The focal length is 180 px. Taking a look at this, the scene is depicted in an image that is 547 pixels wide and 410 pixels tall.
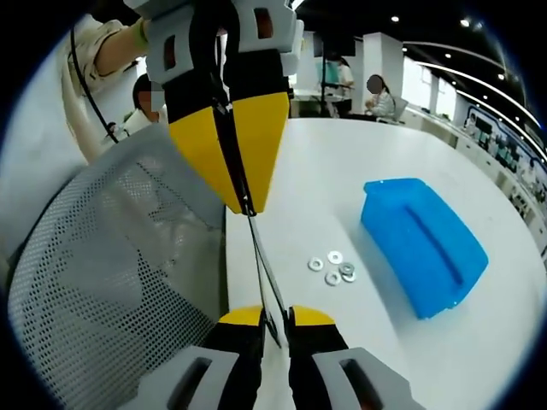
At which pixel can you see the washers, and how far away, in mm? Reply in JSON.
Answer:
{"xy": [332, 278], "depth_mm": 167}

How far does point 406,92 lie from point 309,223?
536.1 centimetres

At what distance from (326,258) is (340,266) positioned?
0.018 metres

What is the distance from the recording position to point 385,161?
0.358m

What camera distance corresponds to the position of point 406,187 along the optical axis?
0.687ft

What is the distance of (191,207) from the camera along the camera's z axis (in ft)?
0.677

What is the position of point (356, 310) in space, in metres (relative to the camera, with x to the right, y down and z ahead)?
(0.075, 0.085, 0.140)

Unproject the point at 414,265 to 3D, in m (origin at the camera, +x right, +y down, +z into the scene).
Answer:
(0.131, 0.044, 0.130)

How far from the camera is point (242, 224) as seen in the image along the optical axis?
22.7 centimetres

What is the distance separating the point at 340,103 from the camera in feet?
6.010

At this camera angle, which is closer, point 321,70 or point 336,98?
point 321,70

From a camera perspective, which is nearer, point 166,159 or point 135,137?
point 135,137

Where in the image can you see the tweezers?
[268, 271]

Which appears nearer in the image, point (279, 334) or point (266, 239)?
point (279, 334)

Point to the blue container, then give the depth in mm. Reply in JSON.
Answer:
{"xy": [423, 243], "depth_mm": 181}

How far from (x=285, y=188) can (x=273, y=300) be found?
17.7 centimetres

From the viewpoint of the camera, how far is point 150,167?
0.543ft

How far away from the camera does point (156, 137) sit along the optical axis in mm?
178

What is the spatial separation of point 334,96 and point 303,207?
6.897ft

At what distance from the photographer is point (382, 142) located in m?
0.462
